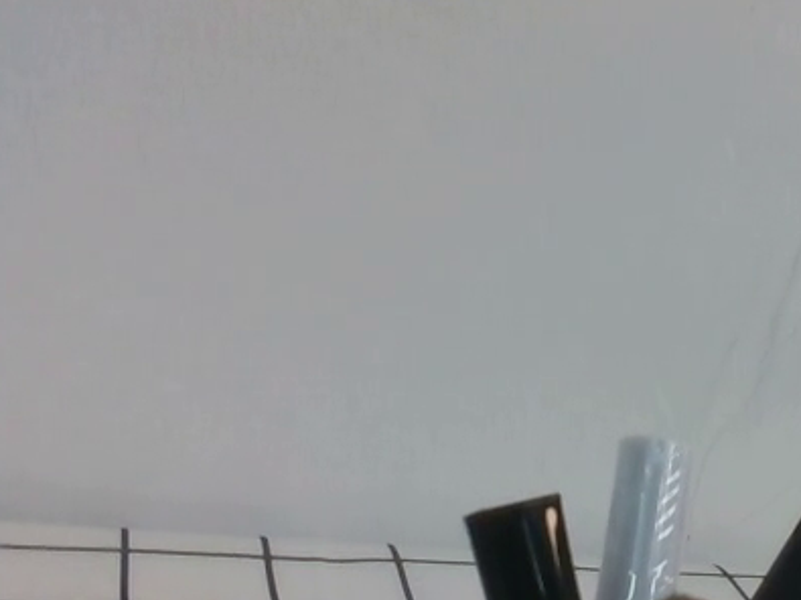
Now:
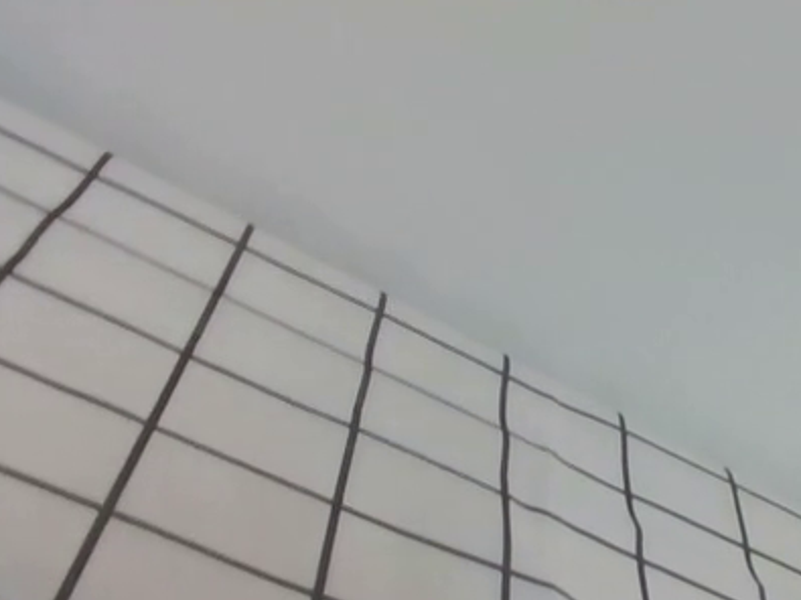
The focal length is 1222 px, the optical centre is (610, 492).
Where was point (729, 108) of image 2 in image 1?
[365, 253]
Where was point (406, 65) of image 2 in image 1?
[58, 326]
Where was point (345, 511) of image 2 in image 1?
out of view
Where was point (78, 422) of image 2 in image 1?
out of view
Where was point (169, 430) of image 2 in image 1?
out of view
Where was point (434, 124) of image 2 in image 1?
[107, 366]
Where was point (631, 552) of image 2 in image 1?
out of view
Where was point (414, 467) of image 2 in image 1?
out of view
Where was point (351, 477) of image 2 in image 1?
out of view
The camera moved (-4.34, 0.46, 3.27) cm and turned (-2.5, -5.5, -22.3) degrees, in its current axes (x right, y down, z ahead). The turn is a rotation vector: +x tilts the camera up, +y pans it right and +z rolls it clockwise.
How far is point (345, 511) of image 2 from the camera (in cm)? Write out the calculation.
Same point in image 1: out of view, so can't triangulate
Depth ≈ 31.9 cm
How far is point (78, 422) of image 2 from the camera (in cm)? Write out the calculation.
Same point in image 1: out of view, so can't triangulate
Depth ≈ 28.9 cm
